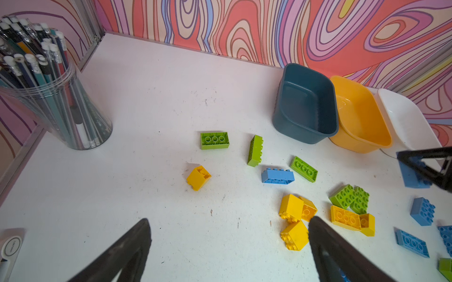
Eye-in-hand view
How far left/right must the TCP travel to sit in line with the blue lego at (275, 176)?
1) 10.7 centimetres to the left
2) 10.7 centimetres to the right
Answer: 2
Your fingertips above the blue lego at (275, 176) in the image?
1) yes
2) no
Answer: 2
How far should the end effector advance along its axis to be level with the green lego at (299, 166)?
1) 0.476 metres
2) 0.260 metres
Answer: 2
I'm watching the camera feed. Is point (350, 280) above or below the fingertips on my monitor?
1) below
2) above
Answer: 1
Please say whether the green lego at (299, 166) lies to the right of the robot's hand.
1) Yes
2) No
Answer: 1
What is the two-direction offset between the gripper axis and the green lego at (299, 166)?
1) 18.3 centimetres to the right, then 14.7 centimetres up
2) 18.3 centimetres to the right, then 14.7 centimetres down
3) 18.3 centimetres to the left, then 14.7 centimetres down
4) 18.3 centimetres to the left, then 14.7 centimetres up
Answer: 2
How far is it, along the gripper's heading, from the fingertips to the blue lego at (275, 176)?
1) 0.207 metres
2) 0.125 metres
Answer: 1
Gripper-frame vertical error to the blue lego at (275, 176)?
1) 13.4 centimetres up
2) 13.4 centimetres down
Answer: 2
